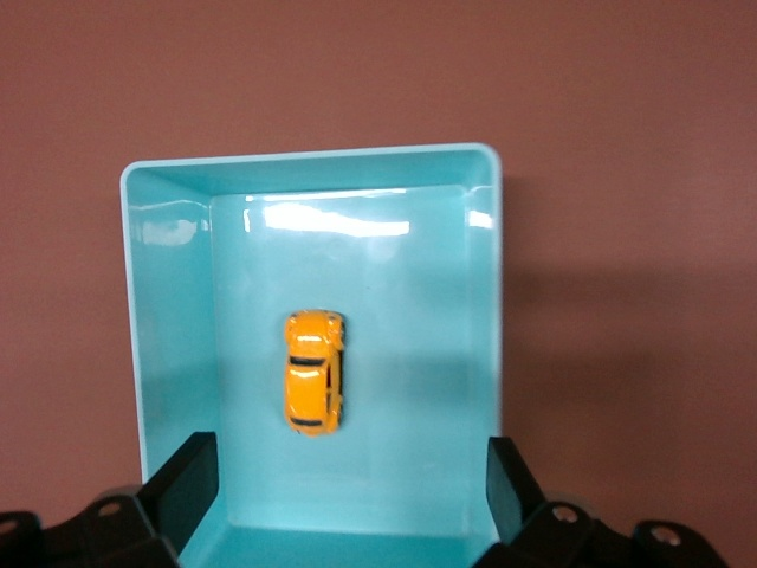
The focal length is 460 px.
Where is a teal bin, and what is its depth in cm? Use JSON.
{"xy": [382, 237], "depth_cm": 37.4}
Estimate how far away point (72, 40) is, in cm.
39.0
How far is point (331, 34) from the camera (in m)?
0.366
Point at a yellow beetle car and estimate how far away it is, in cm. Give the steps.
Location: (314, 331)
Edge pixels: (314, 310), (314, 436)
Apparent span = 436 - 310 = 126 px
Actual span ~ 9.9 cm
Depth = focal length * actual span / apparent span = 460 * 9.9 / 126 = 36.1 cm
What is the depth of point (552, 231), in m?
0.361
